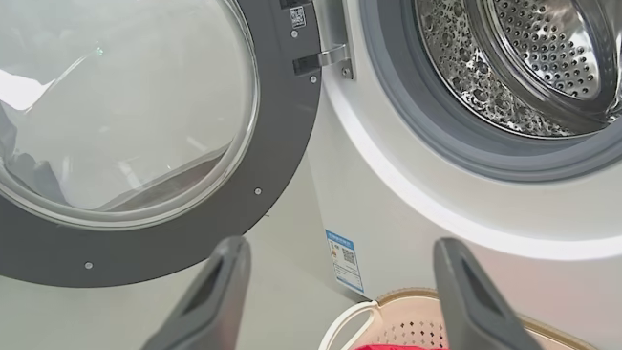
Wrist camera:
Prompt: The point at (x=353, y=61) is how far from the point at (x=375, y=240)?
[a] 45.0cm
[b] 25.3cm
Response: [b]

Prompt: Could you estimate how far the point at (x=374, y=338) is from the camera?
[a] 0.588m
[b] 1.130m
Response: [a]

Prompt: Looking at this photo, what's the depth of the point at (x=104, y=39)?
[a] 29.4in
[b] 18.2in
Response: [b]

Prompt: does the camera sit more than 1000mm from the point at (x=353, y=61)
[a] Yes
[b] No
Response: [b]

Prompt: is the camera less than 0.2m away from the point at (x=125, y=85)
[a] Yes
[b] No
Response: [b]

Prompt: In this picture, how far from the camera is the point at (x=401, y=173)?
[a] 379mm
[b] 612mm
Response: [b]

